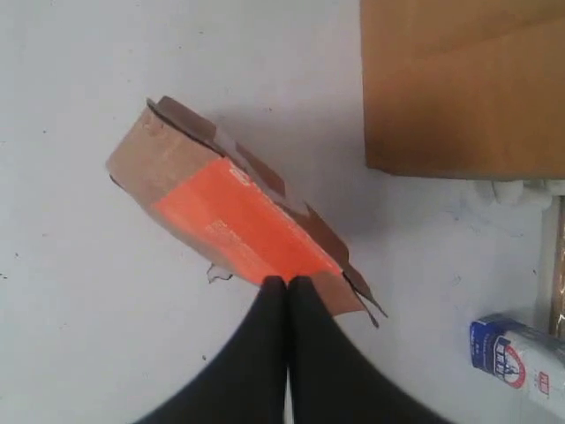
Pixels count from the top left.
Checking: how far is the point at column 429, row 71 from my camera right now?
A. 28.3 cm B. 13.0 cm
A
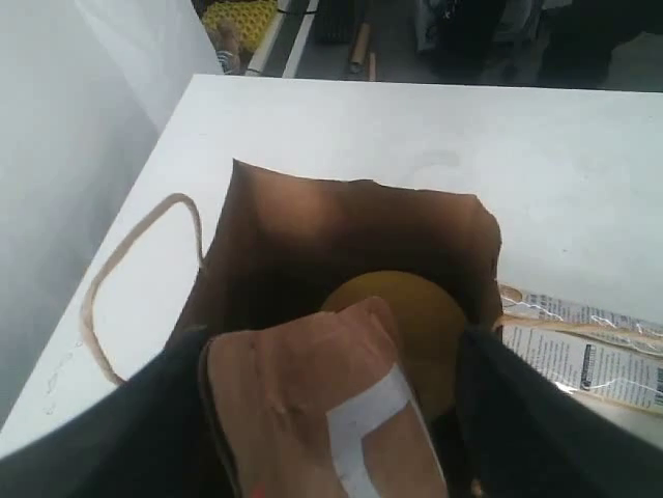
Checking: how far is the point at column 144, row 230 from my camera right now?
A. 63.5 cm B. 106.8 cm C. 179.6 cm D. 302.1 cm
A
